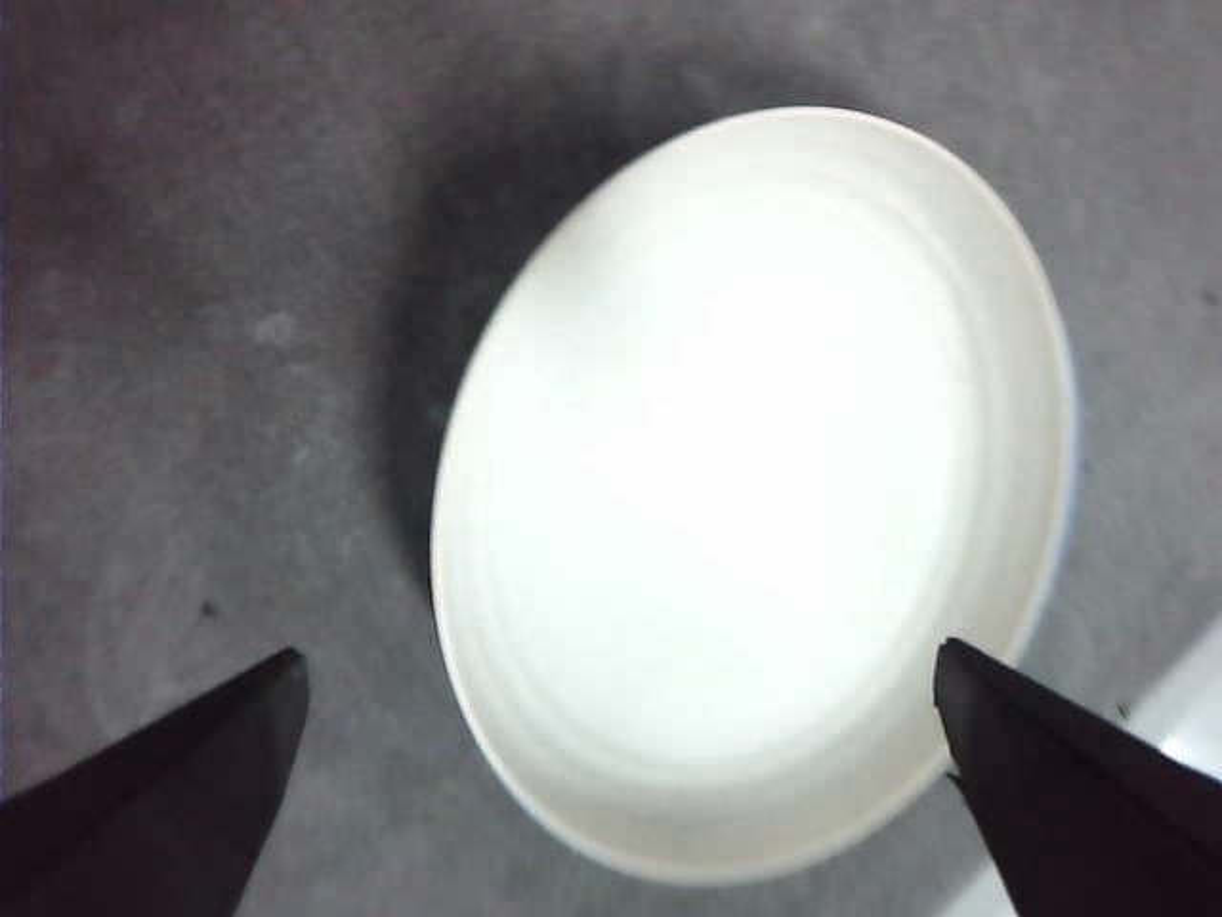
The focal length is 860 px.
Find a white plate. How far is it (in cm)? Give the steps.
Pixel: (764, 461)
Opposite edges: (536, 820), (966, 165)
Apparent size = sqrt((966 - 536)**2 + (820 - 165)**2) = 784 px
Actual size ~ 20.8 cm
Depth = focal length * actual size / apparent size = 860 * 20.8 / 784 = 22.8 cm
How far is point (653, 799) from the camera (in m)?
0.252
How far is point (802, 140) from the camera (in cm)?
22.2
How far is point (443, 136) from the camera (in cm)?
21.2
